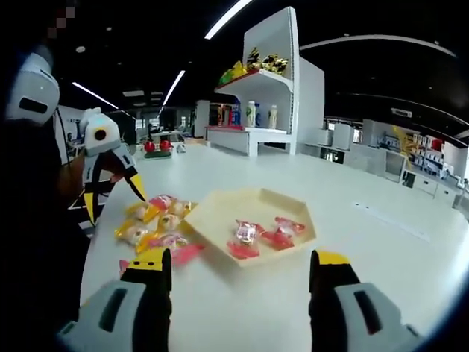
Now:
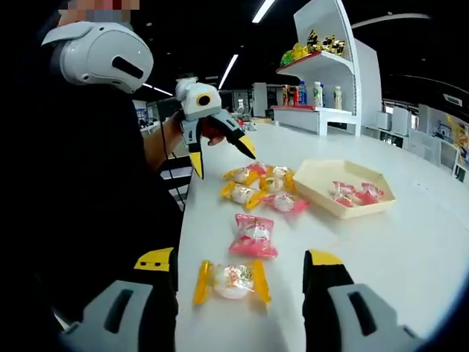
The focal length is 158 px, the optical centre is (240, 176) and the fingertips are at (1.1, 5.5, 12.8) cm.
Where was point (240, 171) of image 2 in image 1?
[141, 206]
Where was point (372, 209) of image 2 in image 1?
[284, 254]
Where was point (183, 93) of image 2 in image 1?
[84, 125]
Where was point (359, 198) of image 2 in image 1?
[269, 238]
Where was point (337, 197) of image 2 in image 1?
[235, 241]
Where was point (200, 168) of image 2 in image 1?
[92, 211]
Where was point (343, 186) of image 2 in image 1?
[245, 226]
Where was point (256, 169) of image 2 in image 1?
[158, 204]
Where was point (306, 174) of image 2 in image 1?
[205, 211]
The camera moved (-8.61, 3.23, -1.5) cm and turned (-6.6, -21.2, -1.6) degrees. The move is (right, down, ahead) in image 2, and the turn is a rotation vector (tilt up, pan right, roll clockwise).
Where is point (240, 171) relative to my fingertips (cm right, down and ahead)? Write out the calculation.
Same point in image 1: (141, 206)
Lens distortion: too large to triangulate
Depth ≈ 33.3 cm
Right of the camera = (x - centre x) * depth / focal length = (240 - 240) * 33.3 / 158 = 0.0 cm
Down from the camera = (y - centre y) * depth / focal length = (171 - 176) * 33.3 / 158 = -1.1 cm
Offset = (right, down, depth) - fingertips = (0.0, -1.1, 33.3) - (1.1, 5.5, 12.8) = (-1.1, -6.6, 20.5) cm
Would the fingertips close on that exact spot? no
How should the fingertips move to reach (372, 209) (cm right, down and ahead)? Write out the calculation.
Same point in image 1: (284, 254)
Lens distortion: large, but it mostly cancels out here
Without the rotation = (284, 254) rotated by (6.6, 21.2, 1.6) degrees = (351, 247)
Shift in y = 247 - 209 = 38 px
Pixels from centre = 247 - 176 = 71 px
Depth = (focal length * move down - pixels from centre * move ahead) / shift = (158 * 3.23 - 71 * (-1.5)) / 38 = (510.34 - (-106.5)) / 38 = 616.84 / 38 = 16.2 cm
Right of the camera ≈ 18.9 cm
Down from the camera ≈ 4.8 cm
Offset = (right, down, depth) - fingertips = (18.9, 4.8, 16.2) - (1.1, 5.5, 12.8) = (17.8, -0.7, 3.4) cm
Would the fingertips close on that exact spot? no
